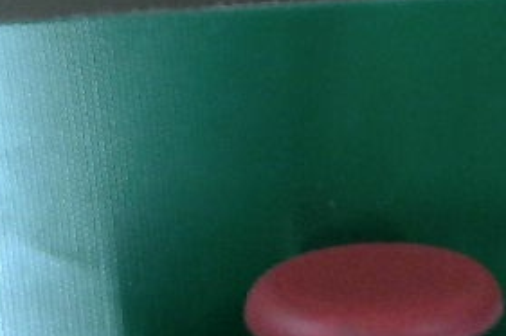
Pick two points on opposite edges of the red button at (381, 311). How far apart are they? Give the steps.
Real size ≈ 4.0 cm
Edges: (245, 311), (501, 311)
Apparent size = 501 - 245 = 256 px
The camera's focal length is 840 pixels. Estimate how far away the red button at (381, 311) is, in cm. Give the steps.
Depth = focal length * real size / apparent size = 840 * 4.0 / 256 = 13.1 cm
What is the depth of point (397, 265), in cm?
13.8
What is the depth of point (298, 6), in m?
0.145
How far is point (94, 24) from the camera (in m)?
0.146
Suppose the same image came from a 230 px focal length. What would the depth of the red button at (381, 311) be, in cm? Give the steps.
Depth = focal length * real size / apparent size = 230 * 4.0 / 256 = 3.6 cm
